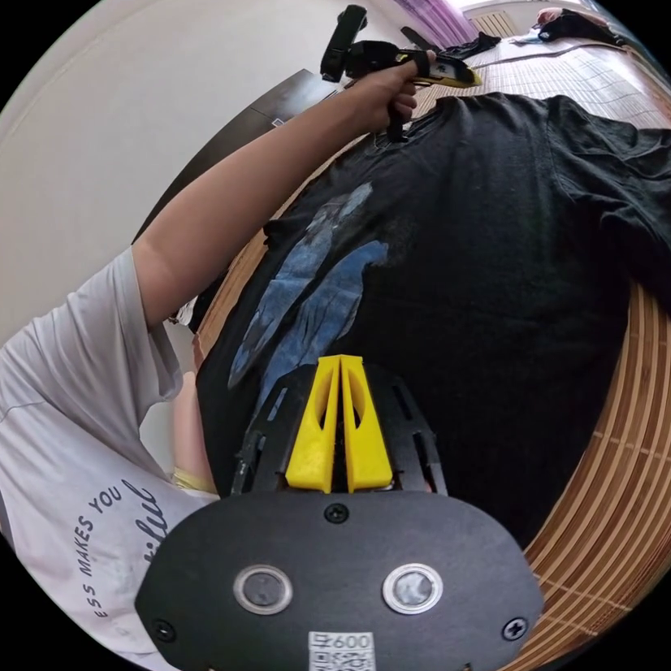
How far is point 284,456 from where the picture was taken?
6.3 cm
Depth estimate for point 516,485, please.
10.5 cm
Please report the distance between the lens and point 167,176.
114.9 cm
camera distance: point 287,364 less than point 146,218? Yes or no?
yes
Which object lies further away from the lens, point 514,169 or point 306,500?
point 514,169
